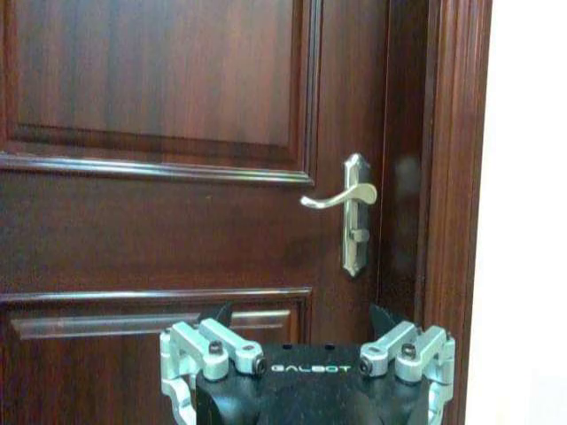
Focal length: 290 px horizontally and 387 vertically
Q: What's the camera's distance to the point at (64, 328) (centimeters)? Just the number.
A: 39.6
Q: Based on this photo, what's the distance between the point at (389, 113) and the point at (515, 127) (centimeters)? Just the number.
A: 17.9
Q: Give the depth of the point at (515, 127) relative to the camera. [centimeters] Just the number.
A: 42.6
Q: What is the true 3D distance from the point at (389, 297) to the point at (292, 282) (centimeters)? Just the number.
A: 15.3
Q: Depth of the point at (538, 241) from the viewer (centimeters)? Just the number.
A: 44.6
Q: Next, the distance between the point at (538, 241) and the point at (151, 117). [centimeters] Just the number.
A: 59.6
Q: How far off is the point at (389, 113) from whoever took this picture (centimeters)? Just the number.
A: 46.5
